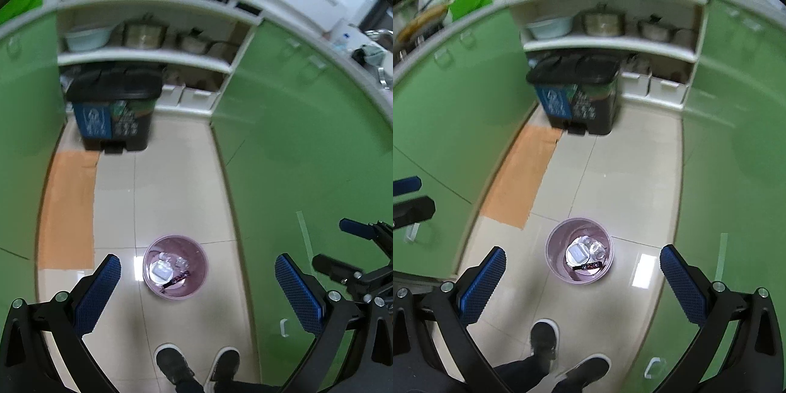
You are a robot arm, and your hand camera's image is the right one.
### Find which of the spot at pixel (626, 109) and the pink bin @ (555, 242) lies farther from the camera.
the spot at pixel (626, 109)

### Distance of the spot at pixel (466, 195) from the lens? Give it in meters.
0.742 m

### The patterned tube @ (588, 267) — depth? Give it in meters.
0.682 m

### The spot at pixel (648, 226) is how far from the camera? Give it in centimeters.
75.2 cm

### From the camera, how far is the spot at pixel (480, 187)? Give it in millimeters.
829 mm

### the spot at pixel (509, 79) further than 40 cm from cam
yes

